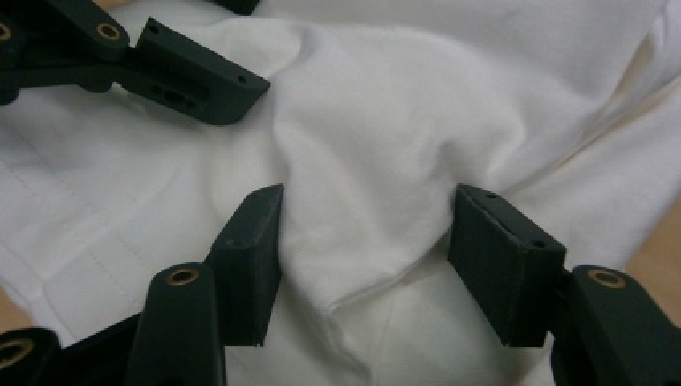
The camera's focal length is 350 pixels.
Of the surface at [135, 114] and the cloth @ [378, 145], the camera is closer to the cloth @ [378, 145].
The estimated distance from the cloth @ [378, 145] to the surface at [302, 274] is 41 millimeters.
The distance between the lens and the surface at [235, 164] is 110 millimeters.
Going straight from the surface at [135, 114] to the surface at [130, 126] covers 5 millimeters.
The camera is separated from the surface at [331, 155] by 104 millimeters.
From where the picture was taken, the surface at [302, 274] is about 88 millimeters away.
